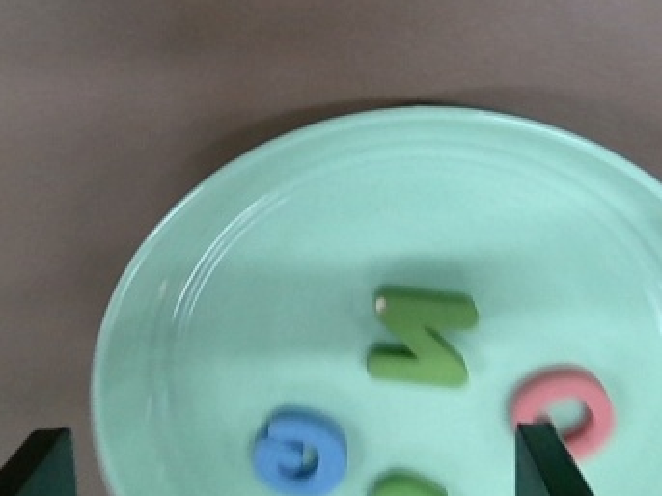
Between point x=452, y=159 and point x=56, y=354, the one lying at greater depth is point x=56, y=354.
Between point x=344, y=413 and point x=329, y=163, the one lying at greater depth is point x=344, y=413.
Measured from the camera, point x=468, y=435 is 25 cm away.
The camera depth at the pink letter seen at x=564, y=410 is 25 cm.
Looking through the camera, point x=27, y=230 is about 24 cm away.
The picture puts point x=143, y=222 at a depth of 24 cm.
